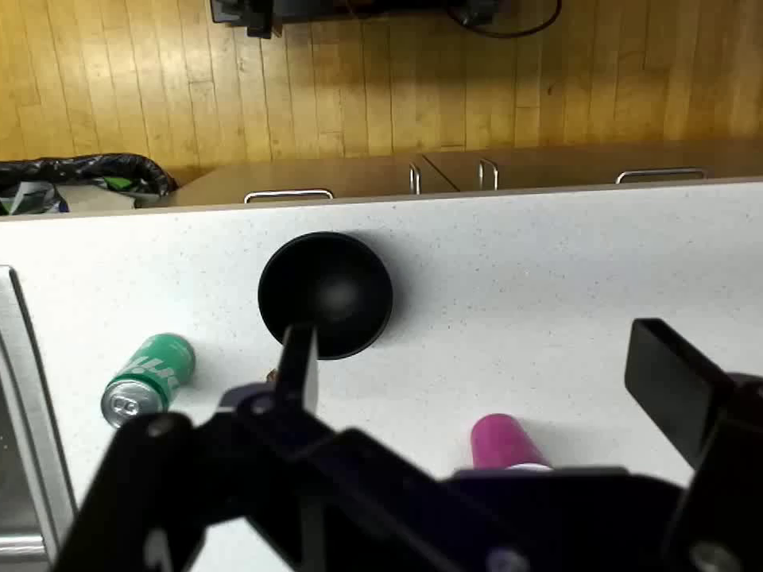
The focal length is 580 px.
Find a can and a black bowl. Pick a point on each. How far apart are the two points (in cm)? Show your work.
Can: pixel (141, 390), depth ≈ 51.2 cm
Black bowl: pixel (324, 279), depth ≈ 57.6 cm
Offset in the image plane ≈ 18.5 cm
Depth offset = 57.6 − 51.2 = 6.4 cm
Distance = √(offset in the image plane² + depth offset²) = √(18.5² + 6.4²) = 19.6 cm
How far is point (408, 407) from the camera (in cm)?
63.4
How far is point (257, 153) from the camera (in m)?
1.404
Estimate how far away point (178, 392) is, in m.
0.622
